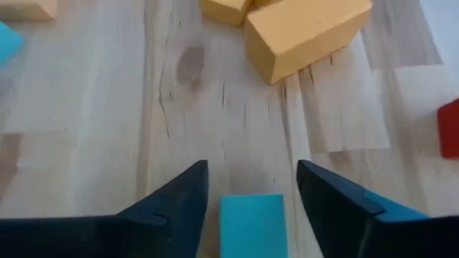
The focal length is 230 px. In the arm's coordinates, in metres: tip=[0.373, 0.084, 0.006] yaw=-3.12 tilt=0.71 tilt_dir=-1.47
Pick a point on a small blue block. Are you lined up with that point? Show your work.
Small blue block: pixel (250, 226)
Where the gripper would land if it went straight down: (257, 174)
Offset right in the picture ≈ -0.004 m
Offset up in the picture ≈ -0.025 m
Picture right, in the arm's axes = (cos(yaw), sin(yaw)) = (cos(-3.12), sin(-3.12)) = (-1.000, -0.022)
Picture up, in the arm's axes = (-sin(yaw), cos(yaw)) = (0.022, -1.000)
Move = offset right × picture right + offset up × picture up = -0.004 × (-1.000, -0.022) + (-0.025) × (0.022, -1.000) = (0.003, 0.025) m
Target = tip + move = (0.373, 0.084) + (0.003, 0.025) = (0.376, 0.109) m
Distance to move = √(0.003² + 0.025²) = 0.025 m
Lined up (within 0.02 m)? 0.025 ≥ 0.02, so no
